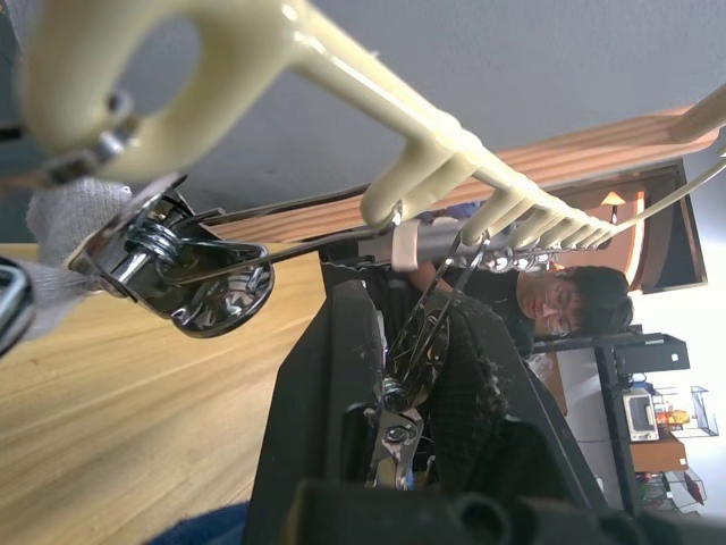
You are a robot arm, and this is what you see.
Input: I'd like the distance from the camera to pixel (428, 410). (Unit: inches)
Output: 3.2 in
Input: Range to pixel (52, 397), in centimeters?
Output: 27.4 cm
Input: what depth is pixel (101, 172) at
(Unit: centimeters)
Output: 7.5 cm
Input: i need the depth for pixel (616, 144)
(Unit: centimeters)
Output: 35.5 cm
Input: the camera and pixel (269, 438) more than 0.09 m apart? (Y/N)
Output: N
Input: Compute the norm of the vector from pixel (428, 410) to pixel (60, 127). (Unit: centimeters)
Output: 7.6 cm
